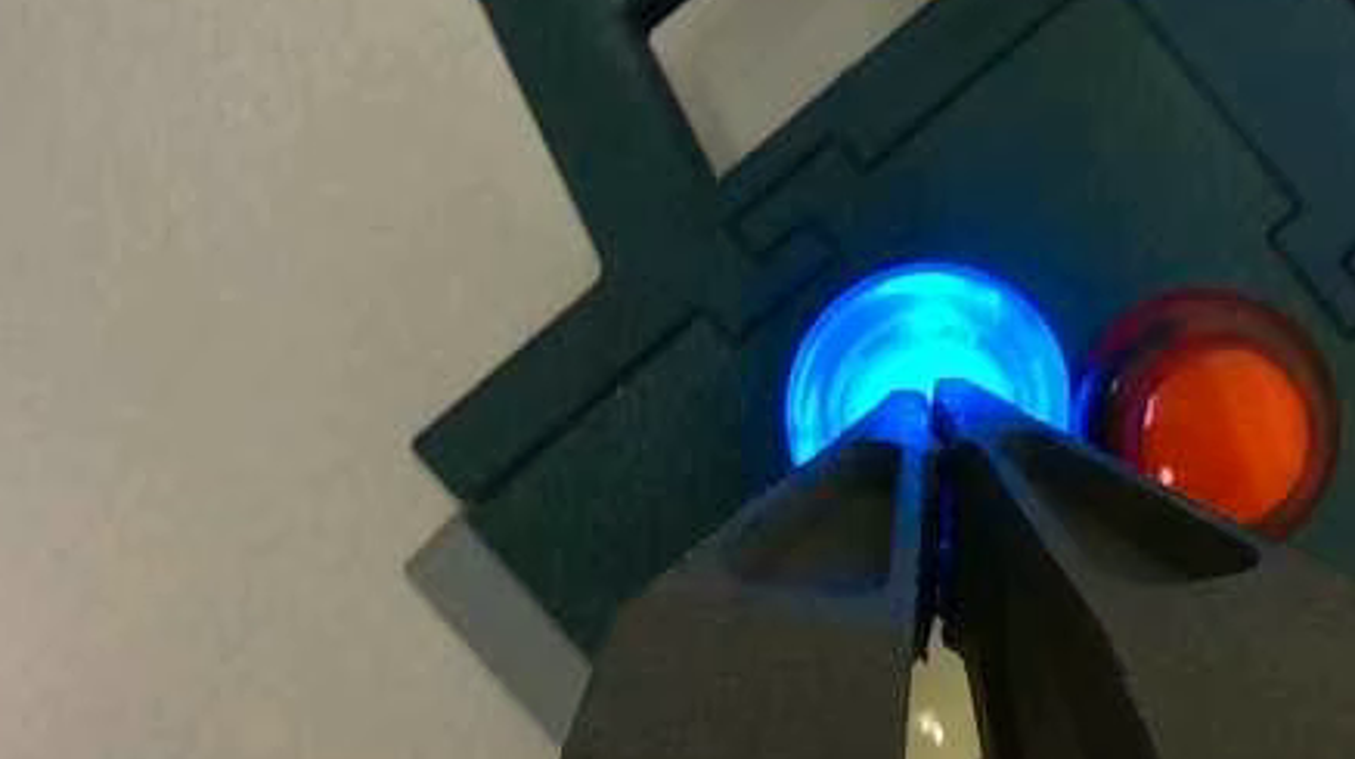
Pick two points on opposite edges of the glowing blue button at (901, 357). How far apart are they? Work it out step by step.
Actual size ~ 3.2 cm
Opposite edges: (788, 372), (1058, 337)
Size in pixels = sqrt((1058 - 788)**2 + (372 - 337)**2) = 272 px
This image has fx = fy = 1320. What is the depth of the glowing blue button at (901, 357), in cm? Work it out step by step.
Depth = focal length * actual size / size in pixels = 1320 * 3.2 / 272 = 15.5 cm
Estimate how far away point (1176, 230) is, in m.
0.158
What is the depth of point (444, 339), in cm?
24.0
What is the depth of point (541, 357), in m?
0.154
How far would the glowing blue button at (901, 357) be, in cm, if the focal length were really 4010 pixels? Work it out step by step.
Depth = focal length * actual size / size in pixels = 4010 * 3.2 / 272 = 47.2 cm
